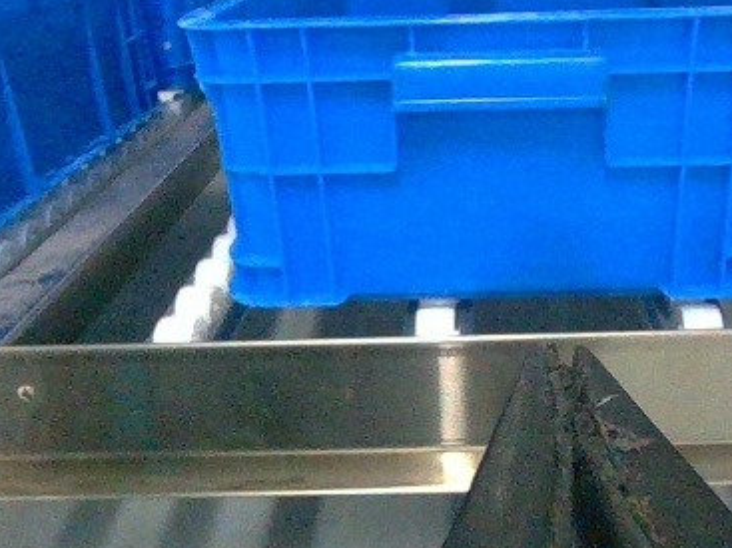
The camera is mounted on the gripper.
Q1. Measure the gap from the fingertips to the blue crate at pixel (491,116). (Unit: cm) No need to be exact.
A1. 31 cm

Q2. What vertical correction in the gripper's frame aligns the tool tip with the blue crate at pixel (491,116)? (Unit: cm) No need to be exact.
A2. down: 9 cm

